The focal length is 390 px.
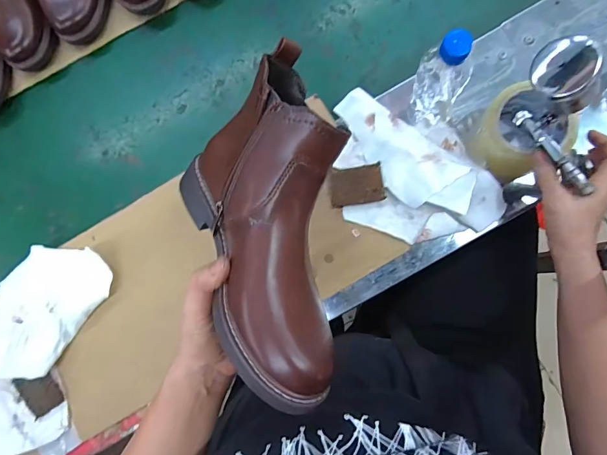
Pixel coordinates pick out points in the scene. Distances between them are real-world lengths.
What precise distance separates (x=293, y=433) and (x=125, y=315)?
35.1 cm

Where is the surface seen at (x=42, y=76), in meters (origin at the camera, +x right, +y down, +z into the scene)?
(-0.401, -0.234, 0.636)

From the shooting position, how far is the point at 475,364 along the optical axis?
399mm

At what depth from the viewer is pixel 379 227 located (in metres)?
0.50

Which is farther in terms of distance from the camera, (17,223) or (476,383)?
(17,223)

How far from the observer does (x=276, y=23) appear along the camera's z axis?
1.944ft

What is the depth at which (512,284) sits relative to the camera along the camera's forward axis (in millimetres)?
479

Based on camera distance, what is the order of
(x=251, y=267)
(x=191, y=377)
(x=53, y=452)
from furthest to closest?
(x=53, y=452)
(x=191, y=377)
(x=251, y=267)

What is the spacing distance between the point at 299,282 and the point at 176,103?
16.53 inches

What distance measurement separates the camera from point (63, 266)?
0.55 meters

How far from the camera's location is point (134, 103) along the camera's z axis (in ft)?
2.00

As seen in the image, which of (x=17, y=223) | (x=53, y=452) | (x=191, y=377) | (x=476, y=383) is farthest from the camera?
(x=17, y=223)

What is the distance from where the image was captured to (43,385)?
0.53 meters

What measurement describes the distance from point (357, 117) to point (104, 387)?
0.49m

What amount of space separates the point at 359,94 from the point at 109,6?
1.401 feet

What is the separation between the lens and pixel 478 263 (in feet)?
1.59

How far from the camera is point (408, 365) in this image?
37.5 centimetres

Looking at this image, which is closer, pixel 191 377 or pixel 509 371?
pixel 191 377

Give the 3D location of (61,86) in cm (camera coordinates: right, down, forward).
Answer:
(-37.0, -21.8, 62.8)

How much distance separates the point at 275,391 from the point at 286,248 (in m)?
0.10

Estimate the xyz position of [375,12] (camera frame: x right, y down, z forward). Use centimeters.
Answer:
(10.9, -32.3, 57.5)

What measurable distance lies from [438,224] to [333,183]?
144 mm

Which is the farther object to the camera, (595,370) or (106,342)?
(106,342)
